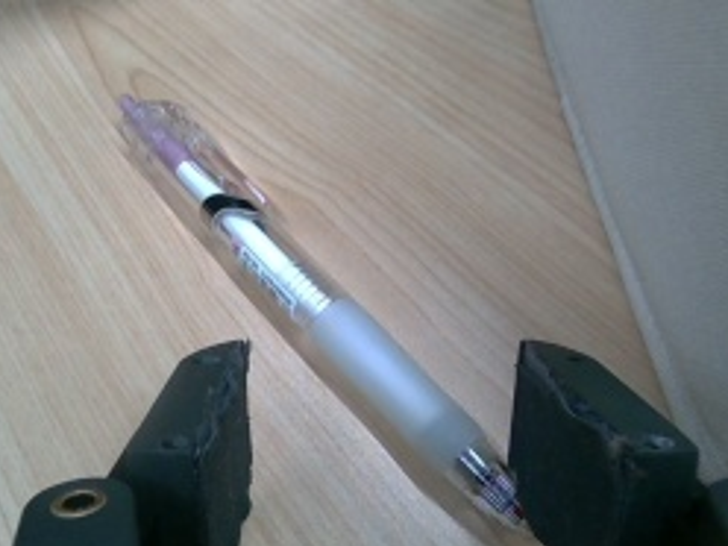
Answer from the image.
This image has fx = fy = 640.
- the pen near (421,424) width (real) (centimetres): 1.5
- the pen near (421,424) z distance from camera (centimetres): 11.2
